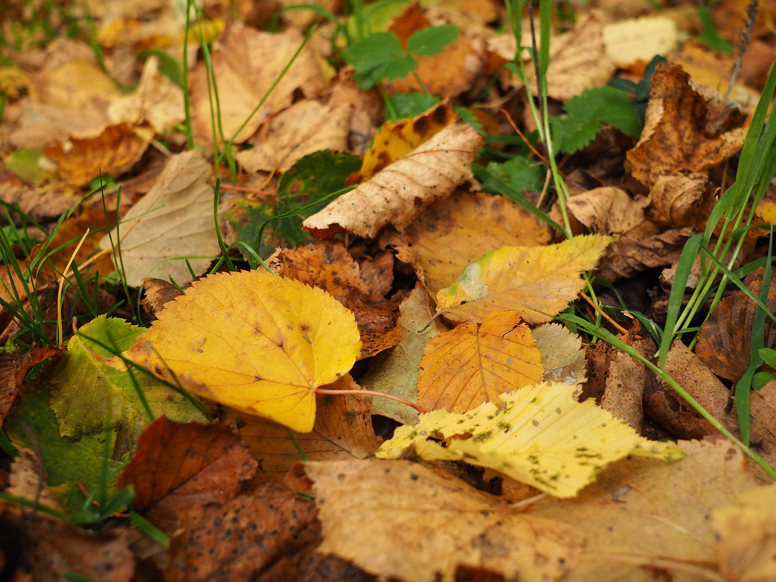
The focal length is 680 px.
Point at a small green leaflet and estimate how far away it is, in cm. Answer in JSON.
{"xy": [593, 118], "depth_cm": 25.9}
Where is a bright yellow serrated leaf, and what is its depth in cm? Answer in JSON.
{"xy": [530, 438], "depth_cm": 17.4}
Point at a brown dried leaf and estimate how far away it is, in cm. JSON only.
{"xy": [402, 187], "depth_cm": 23.5}
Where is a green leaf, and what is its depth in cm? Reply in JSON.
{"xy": [110, 387], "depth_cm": 19.8}
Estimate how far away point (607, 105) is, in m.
0.262
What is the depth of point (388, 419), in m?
0.200
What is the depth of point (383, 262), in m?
0.238
